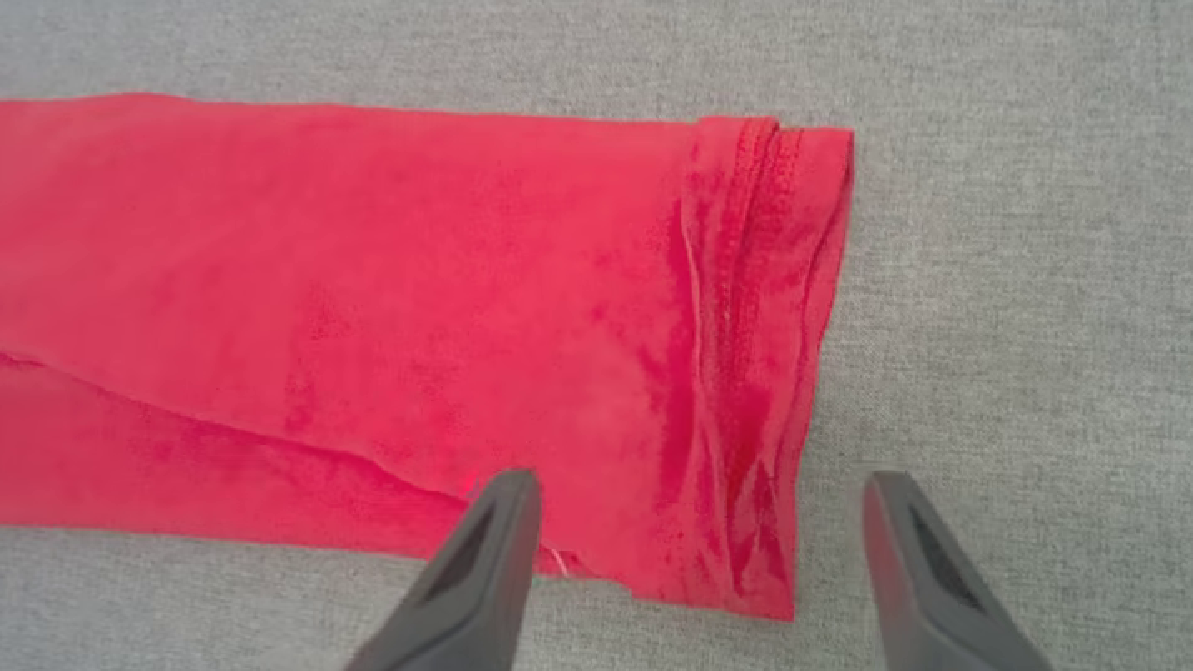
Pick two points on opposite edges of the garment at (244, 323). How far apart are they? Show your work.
Real size ≈ 12.7 cm
Edge pixels: (226, 536), (263, 105)
Size in the image = √((263 - 226)² + (536 - 105)²) = 433 px
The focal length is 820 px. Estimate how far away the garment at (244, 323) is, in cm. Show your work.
Distance = focal length · real size / size in the image = 820 · 12.7 / 433 = 24.1 cm
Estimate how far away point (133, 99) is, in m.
0.260
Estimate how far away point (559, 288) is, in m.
0.197
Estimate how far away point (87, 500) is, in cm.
24.7
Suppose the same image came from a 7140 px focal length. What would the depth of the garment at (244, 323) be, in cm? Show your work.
Distance = focal length · real size / size in the image = 7140 · 12.7 / 433 = 209.4 cm
